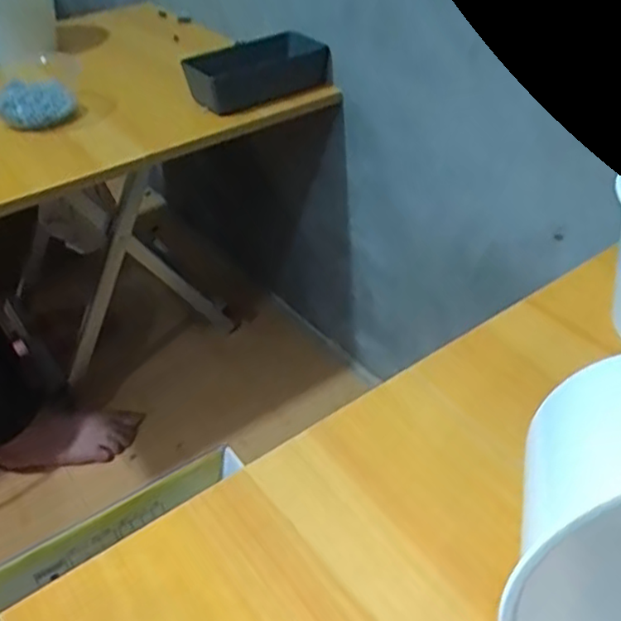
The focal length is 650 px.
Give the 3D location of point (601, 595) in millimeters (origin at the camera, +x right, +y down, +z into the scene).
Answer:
(142, 139, 319)

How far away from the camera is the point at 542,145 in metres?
0.678

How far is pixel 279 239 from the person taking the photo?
5.287 feet

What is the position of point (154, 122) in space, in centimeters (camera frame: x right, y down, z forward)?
(-25.8, -31.2, 108.4)

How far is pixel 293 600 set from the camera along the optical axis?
1.174 feet

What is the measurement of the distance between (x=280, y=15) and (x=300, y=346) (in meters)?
0.665

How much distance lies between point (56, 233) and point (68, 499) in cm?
45.7

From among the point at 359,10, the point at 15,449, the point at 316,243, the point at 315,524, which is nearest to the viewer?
the point at 315,524

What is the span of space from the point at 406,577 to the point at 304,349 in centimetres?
99.5

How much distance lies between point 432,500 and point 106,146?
79.4cm

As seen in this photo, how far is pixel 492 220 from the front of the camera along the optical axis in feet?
2.574

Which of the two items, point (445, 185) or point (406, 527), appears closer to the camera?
point (406, 527)

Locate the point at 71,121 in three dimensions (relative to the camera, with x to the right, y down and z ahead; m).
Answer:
(-0.310, -0.246, 0.851)

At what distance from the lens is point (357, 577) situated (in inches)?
14.45

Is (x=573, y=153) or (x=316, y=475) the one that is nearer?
(x=316, y=475)

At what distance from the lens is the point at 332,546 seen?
1.248ft

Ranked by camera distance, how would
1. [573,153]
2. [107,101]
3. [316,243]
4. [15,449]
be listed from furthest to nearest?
1. [316,243]
2. [15,449]
3. [107,101]
4. [573,153]

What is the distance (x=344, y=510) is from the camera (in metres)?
0.398

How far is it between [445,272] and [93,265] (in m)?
0.706

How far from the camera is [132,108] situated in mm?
974

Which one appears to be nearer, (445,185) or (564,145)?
(564,145)

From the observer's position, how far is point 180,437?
1087 millimetres

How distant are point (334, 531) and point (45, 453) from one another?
31.03 inches
